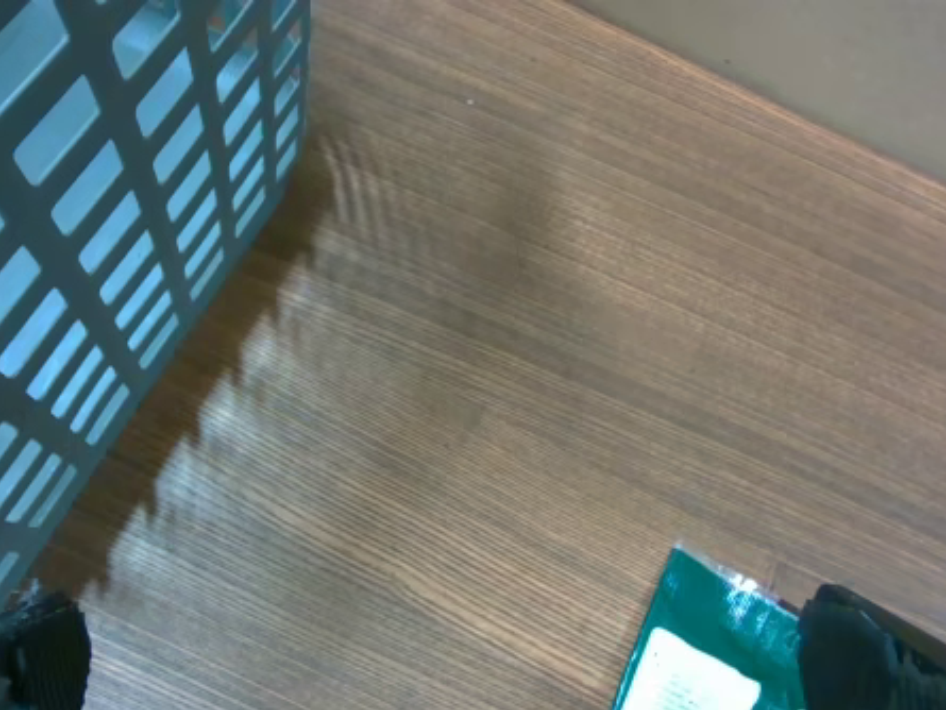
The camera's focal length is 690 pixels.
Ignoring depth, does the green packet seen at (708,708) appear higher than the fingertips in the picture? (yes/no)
No
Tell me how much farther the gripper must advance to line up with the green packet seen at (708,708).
~5.4 in
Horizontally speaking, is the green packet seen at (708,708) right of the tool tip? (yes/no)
Yes
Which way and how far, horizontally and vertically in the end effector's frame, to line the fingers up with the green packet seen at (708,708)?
Right by 4.5 in, then down by 7.4 in
